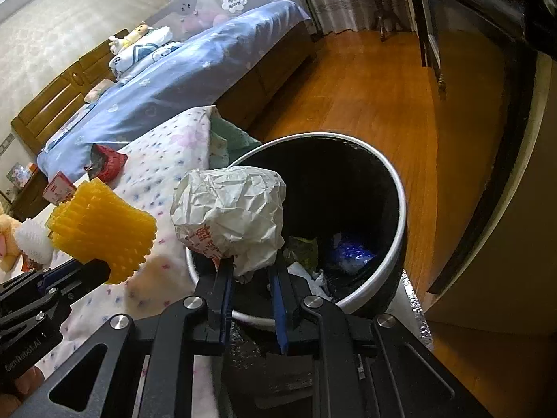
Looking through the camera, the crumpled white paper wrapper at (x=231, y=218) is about 9.1 cm away.
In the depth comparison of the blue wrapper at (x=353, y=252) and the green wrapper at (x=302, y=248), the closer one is the blue wrapper.
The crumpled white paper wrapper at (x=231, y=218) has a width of 4.8 cm.
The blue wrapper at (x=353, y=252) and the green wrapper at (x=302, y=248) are 8.2 cm apart.
